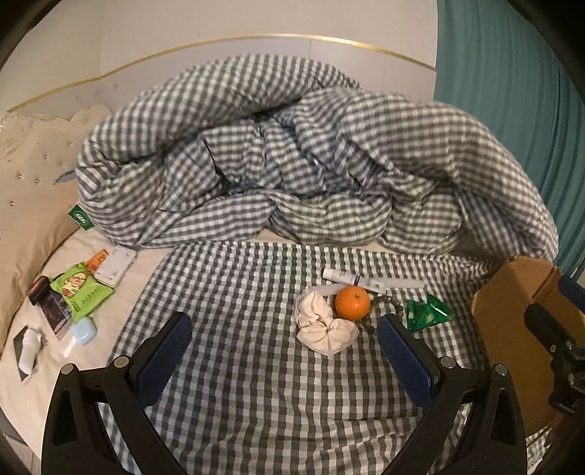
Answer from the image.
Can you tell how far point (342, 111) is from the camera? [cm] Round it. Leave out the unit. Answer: 32
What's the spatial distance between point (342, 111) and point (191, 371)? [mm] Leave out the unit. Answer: 458
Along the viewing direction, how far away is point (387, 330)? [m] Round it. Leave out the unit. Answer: 0.10
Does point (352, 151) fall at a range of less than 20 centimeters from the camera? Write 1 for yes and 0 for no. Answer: 0
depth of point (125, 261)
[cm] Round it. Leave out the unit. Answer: 40
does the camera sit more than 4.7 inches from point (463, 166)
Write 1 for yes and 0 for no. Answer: 1
